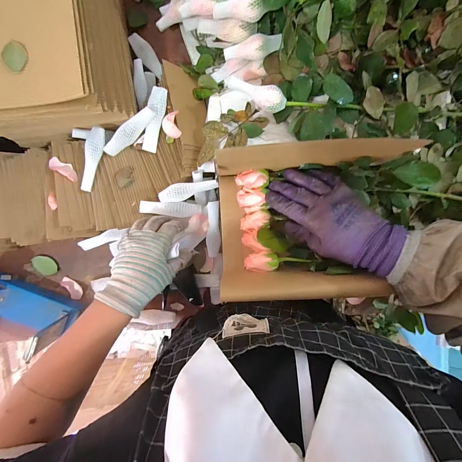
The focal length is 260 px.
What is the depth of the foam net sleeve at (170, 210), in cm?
41.7
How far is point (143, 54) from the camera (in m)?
0.436
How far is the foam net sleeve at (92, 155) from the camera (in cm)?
40.1
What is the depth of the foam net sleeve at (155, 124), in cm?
39.9
